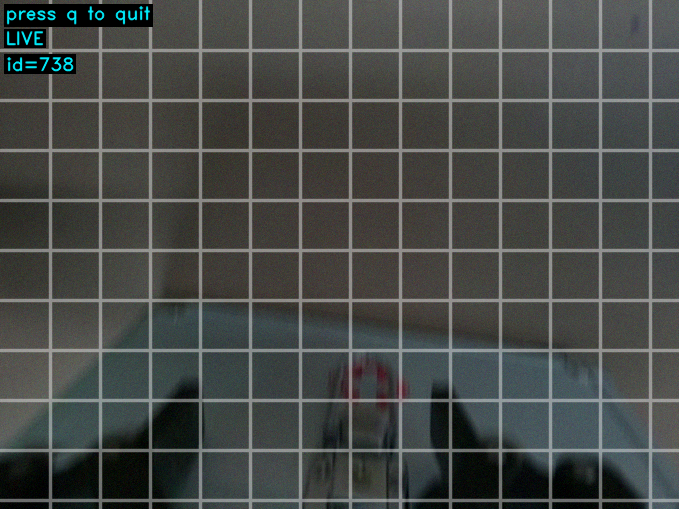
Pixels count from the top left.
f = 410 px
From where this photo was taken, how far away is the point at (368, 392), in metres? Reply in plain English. The image puts the point at (368, 392) at a depth of 0.17m.
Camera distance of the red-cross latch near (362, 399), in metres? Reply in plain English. The camera sees the red-cross latch near (362, 399) at a depth of 0.16m.
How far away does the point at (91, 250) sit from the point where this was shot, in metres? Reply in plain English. The distance between the lens and the point at (91, 250) is 0.23m.
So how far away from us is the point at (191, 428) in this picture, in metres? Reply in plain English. The point at (191, 428) lies at roughly 0.13m from the camera.
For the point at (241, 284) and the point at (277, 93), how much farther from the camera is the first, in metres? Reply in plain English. The point at (241, 284) is more remote from the camera than the point at (277, 93) by 0.04m.
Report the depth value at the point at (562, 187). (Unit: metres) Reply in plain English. From the viewpoint of this photo, the point at (562, 187) is 0.19m away.
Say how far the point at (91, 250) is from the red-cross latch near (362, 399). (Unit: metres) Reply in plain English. A string stretched from the point at (91, 250) to the red-cross latch near (362, 399) would measure 0.18m.
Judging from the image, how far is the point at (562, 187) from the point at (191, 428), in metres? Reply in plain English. In the real scene, the point at (562, 187) and the point at (191, 428) are separated by 0.19m, point to point.
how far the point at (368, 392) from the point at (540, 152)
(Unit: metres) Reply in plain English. The distance of the point at (368, 392) from the point at (540, 152) is about 0.13m.
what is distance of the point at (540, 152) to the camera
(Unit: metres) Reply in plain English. The point at (540, 152) is at a depth of 0.19m.
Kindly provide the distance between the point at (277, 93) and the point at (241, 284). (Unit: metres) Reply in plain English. distance from the point at (277, 93) to the point at (241, 284) is roughly 0.10m
